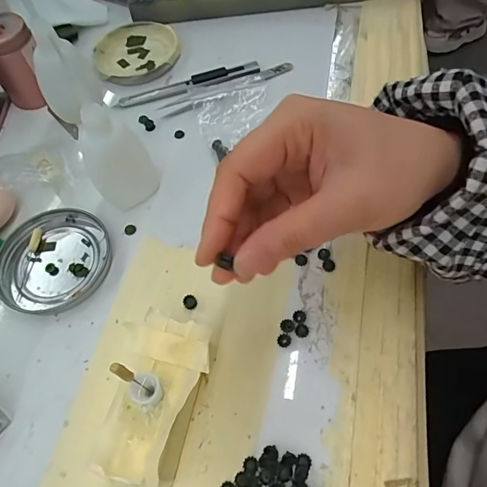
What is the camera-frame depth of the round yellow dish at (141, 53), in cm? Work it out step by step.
Edge pixels: (93, 53), (180, 53)
True span across the line of sight ≈ 8.3 cm
Apparent span = 180 - 93 = 87 px
Focal length ≈ 420 px
Distance from the camera = focal length · true span / apparent span = 420 · 8.3 / 87 = 40.1 cm
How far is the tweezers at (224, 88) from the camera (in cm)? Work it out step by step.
Edge pixels: (157, 113), (292, 64)
True span across the line of sight ≈ 12.4 cm
Apparent span = √((292 - 157)² + (113 - 64)²) = 144 px
Distance from the camera = focal length · true span / apparent span = 420 · 12.4 / 144 = 36.2 cm
